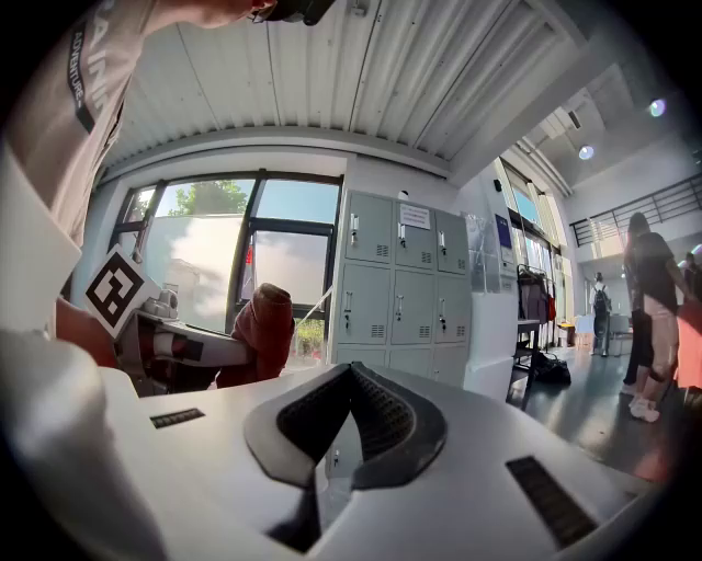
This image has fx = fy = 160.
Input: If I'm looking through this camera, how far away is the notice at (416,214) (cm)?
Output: Depth: 99.6 cm.
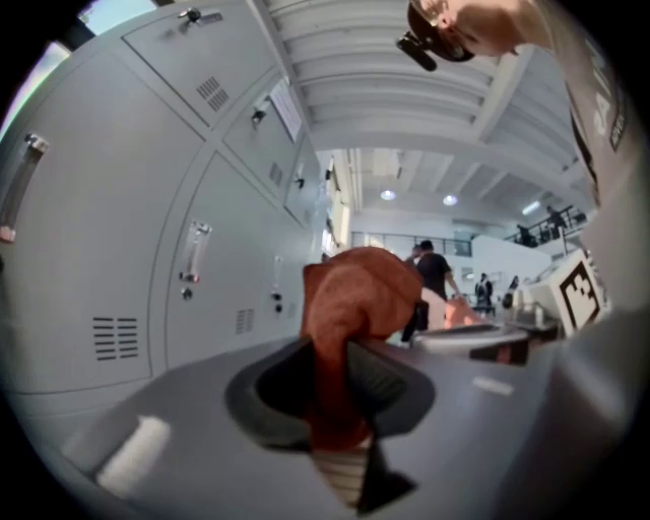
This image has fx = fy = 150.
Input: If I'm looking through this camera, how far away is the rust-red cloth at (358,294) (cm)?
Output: Depth: 10.2 cm.
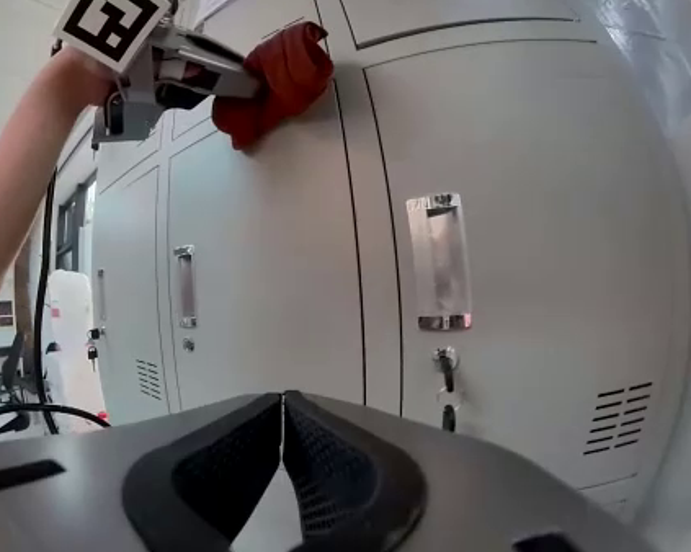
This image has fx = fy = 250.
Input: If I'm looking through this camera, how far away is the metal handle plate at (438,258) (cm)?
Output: Depth: 19.7 cm.
